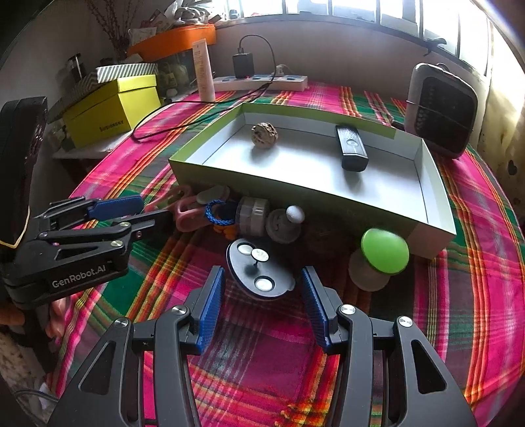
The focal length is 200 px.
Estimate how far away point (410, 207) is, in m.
0.152
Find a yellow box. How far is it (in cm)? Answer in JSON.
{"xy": [112, 108], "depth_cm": 30.1}
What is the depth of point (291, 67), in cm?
48.3
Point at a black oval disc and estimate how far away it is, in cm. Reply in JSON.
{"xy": [261, 273], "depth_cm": 11.1}
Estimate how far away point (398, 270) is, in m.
0.091
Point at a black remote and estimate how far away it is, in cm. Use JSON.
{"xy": [352, 148], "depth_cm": 17.5}
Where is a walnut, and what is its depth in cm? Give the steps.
Pixel: (264, 135)
Opposite edges: (251, 135), (278, 135)
Apparent size = 278 - 251 = 27 px
Actual size: about 2.9 cm
Distance = focal length * actual size / apparent size = 200 * 2.9 / 27 = 21.5 cm
